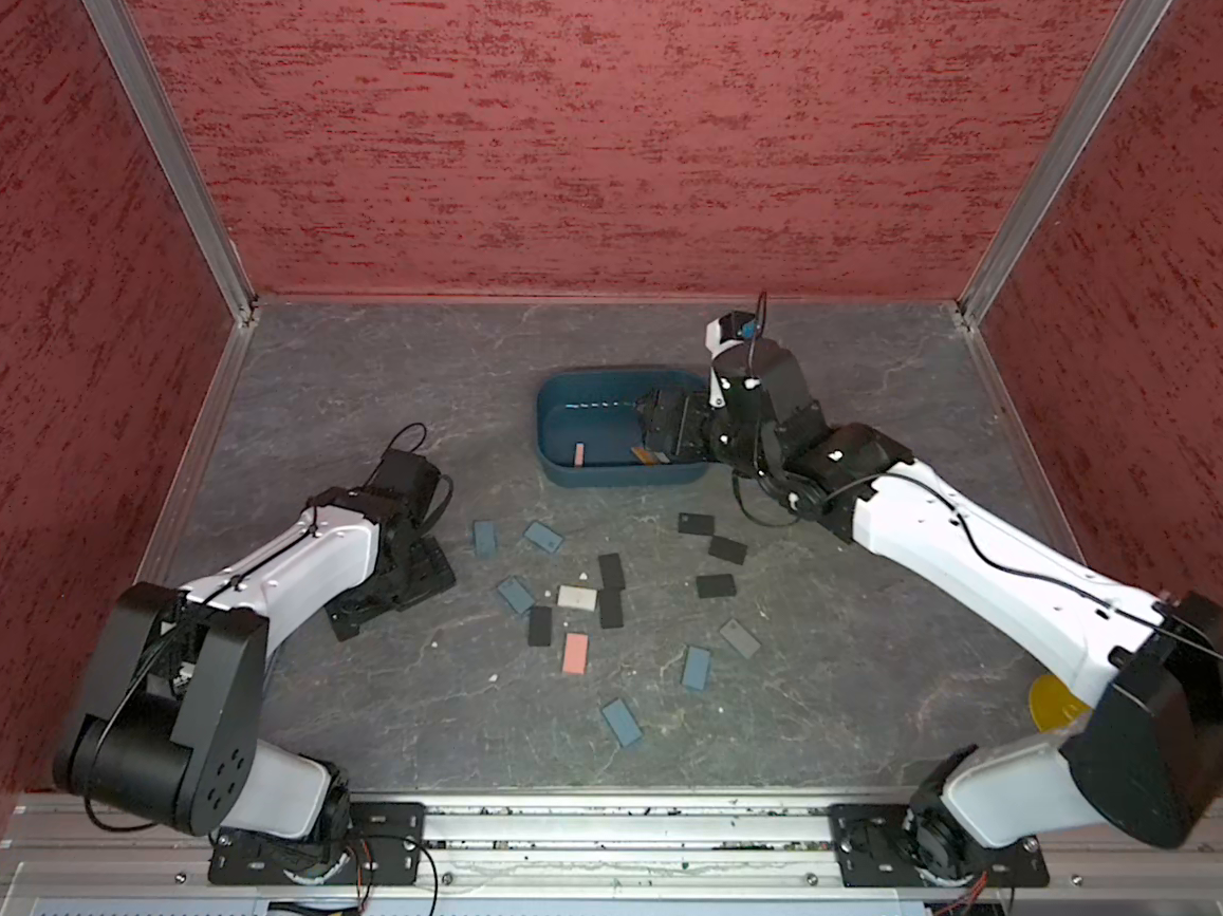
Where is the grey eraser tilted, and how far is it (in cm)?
(732, 631), 89.1 cm
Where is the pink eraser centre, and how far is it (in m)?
(576, 645), 0.881 m
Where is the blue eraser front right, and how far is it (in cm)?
(698, 661), 86.6 cm
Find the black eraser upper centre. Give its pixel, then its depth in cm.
(610, 564), 94.8 cm
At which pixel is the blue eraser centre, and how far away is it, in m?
(516, 596), 0.917 m
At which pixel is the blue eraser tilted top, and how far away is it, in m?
(541, 535), 0.969 m
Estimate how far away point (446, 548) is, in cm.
95.9
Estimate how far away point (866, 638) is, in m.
0.897
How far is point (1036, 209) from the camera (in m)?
1.103
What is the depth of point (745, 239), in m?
1.163
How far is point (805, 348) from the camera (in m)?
1.180
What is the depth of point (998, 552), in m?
0.491
